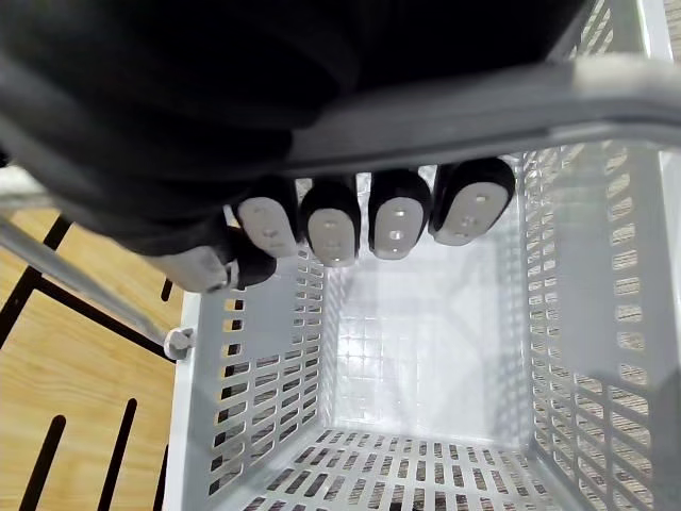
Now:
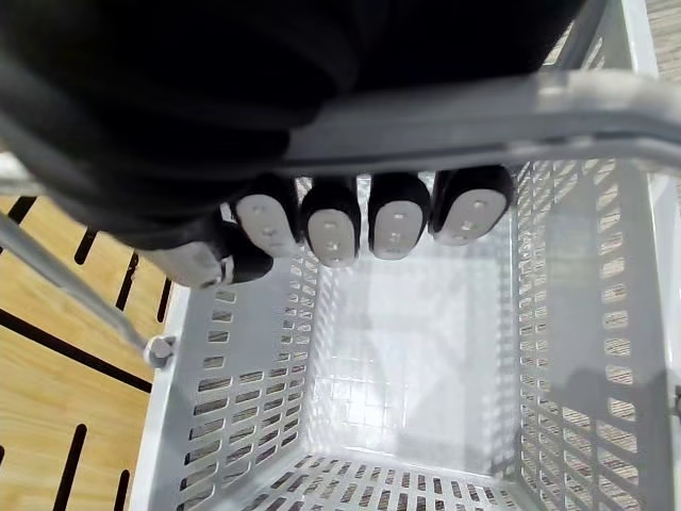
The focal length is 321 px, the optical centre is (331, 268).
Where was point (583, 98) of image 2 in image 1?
moved
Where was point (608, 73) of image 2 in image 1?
on the gripper
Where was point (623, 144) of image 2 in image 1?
on the gripper
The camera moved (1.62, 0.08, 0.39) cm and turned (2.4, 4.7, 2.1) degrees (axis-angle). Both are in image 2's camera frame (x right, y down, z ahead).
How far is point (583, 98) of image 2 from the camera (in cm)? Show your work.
Same point in image 1: it moved, so can't triangulate
Depth ≈ 5.1 cm
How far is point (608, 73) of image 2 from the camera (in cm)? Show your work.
Same point in image 1: it moves with the camera, so can't triangulate
Depth ≈ 5.1 cm
